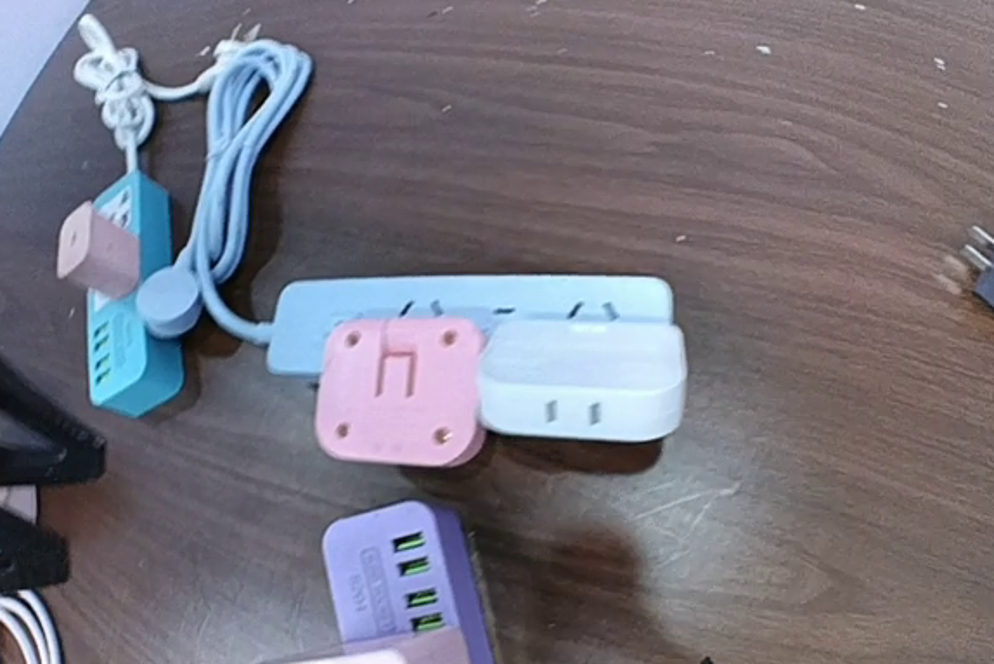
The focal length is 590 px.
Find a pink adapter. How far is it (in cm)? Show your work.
Location: (399, 380)
Edges: (400, 319), (400, 463)
Size in the image = 463 - 319 = 144 px
Actual size ≈ 5.5 cm
Distance from the camera = focal length · actual size / size in the image = 590 · 5.5 / 144 = 22.5 cm
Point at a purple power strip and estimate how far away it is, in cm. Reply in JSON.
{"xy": [399, 567], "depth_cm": 21.5}
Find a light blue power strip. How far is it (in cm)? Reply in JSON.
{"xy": [137, 371], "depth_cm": 28.2}
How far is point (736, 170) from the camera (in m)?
0.24
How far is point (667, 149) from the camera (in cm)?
25.3
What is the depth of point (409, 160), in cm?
29.7
